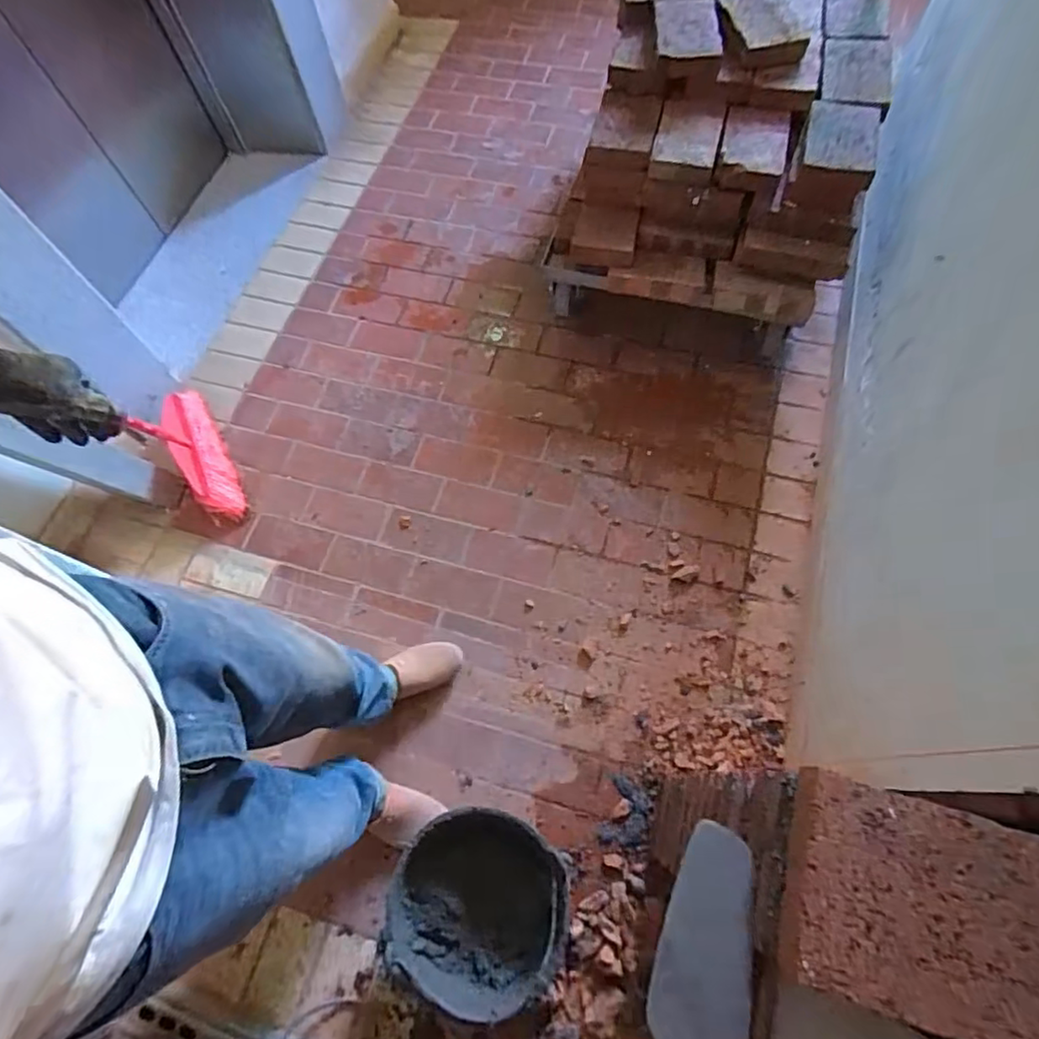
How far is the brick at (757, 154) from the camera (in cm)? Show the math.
Opposite edges: (755, 109), (744, 191)
Actual span ≈ 17.7 cm
Span in the image = sqrt((755 - 744)^2 + (191 - 109)^2) = 83 px
Focal length ≈ 590 px
Depth = focal length * actual span / span in the image = 590 * 17.7 / 83 = 125.8 cm
